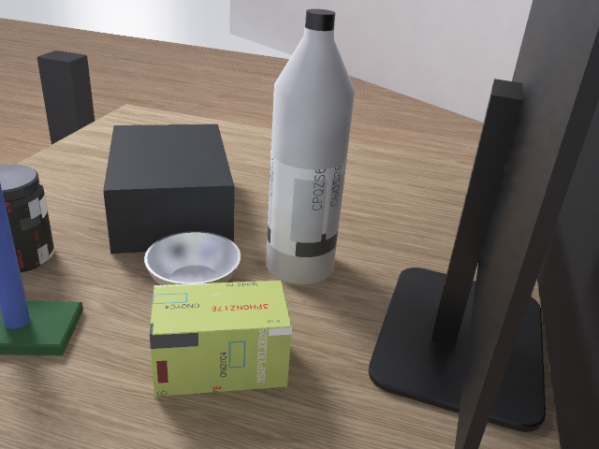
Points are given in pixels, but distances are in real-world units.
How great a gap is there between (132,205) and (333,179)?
0.252 m

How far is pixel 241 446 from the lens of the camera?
19.22 inches

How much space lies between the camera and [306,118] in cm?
58.9

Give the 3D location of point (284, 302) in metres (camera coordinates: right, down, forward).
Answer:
(-0.015, 0.075, 0.541)

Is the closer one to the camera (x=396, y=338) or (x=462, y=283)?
(x=462, y=283)

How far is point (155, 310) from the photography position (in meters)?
0.519

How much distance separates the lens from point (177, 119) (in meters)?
1.152

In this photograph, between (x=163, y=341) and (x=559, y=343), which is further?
(x=559, y=343)

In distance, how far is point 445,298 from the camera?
577mm

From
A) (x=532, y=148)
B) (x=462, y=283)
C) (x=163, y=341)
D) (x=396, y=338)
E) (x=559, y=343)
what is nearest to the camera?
(x=532, y=148)

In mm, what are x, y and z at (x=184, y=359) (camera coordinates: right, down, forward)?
(-103, 122, 511)

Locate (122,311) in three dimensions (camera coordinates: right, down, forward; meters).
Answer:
(-0.197, 0.096, 0.630)

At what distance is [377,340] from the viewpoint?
1.980 ft

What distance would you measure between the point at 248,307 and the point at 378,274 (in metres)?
0.245

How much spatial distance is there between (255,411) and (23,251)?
0.343 metres

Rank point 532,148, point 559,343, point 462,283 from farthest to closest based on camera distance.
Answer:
1. point 559,343
2. point 462,283
3. point 532,148

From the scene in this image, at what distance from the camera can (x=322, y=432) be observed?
1.662 feet

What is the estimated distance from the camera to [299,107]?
0.585 meters

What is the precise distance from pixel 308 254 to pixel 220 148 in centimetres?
23.4

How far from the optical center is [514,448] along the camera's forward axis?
506mm

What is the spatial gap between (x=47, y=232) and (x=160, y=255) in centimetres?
13.8

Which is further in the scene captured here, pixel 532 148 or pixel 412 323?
pixel 412 323

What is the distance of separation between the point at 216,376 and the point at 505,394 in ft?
0.913
